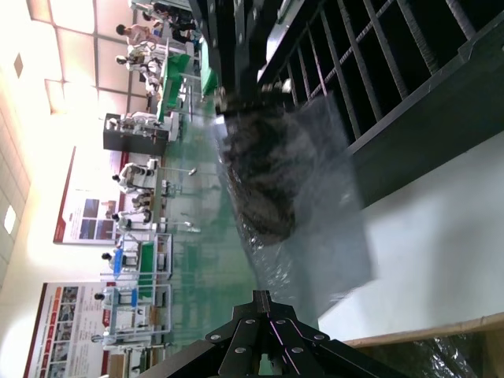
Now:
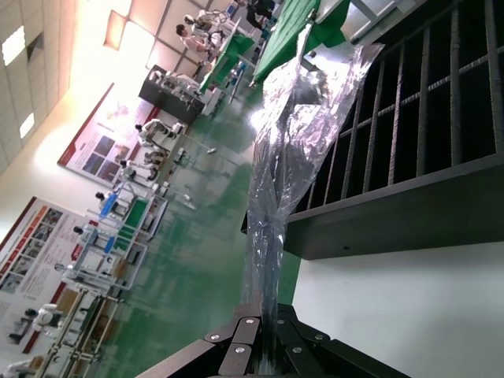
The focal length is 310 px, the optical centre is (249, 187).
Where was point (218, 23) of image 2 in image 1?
[149, 51]
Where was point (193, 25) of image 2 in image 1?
[127, 63]
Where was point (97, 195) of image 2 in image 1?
[103, 257]
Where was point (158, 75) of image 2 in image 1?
[114, 122]
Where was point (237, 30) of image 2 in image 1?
[170, 51]
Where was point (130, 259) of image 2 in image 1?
[159, 303]
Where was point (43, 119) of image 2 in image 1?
[23, 206]
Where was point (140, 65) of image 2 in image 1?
[93, 119]
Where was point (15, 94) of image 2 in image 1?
out of view
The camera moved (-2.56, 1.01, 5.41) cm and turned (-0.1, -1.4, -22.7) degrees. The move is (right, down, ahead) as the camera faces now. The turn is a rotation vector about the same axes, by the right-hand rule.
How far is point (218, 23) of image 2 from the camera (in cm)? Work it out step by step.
Match in image 1: (149, 51)
Lens distortion: small
With the camera's turn undone = (149, 51) rotated by (0.1, 1.4, 22.7) degrees = (217, 25)
Parallax in y = 25 - 23 = 2 px, too small to triangulate
Estimated depth ≈ 539.5 cm
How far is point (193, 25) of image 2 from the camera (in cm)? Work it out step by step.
Match in image 1: (127, 63)
Lens distortion: small
With the camera's turn undone = (127, 63) rotated by (0.1, 1.4, 22.7) degrees = (192, 27)
Parallax in y = 27 - 25 = 2 px, too small to triangulate
Estimated depth ≈ 548.6 cm
